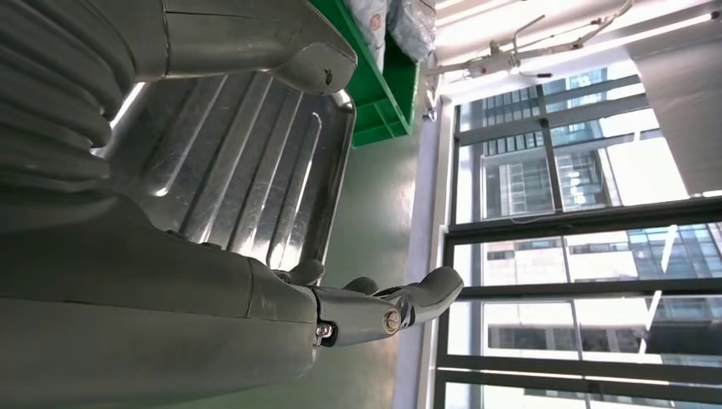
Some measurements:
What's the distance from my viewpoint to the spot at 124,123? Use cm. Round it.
22 cm
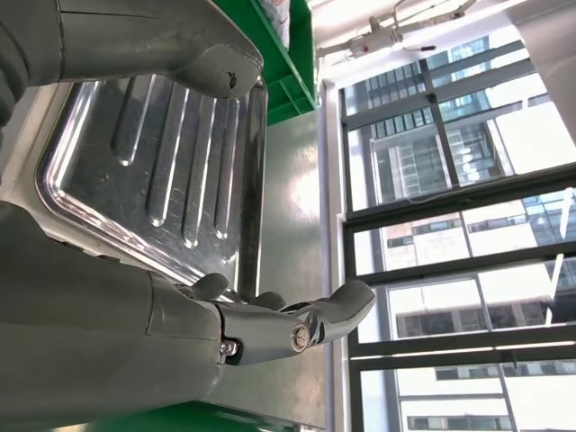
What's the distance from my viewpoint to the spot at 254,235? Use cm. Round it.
40 cm
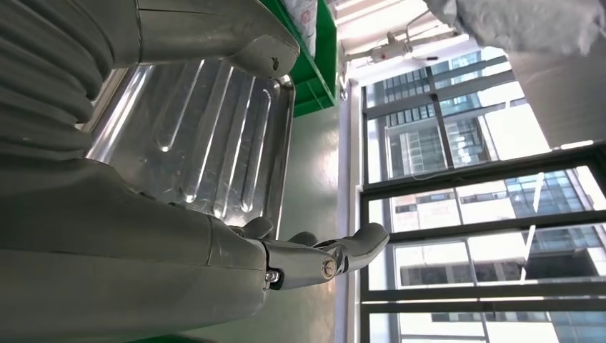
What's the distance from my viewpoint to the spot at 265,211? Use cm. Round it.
38 cm
